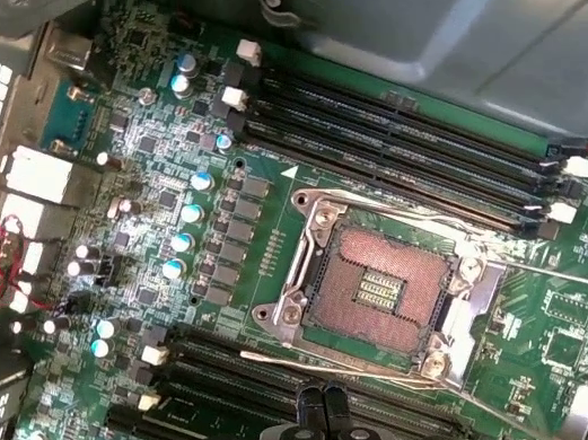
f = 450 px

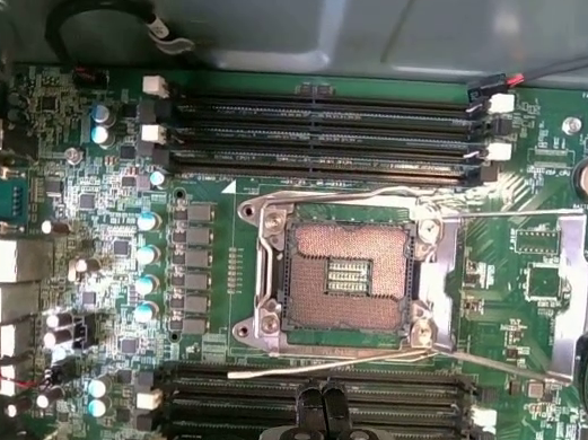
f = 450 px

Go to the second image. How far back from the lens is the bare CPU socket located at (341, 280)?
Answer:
roughly 8.1 in
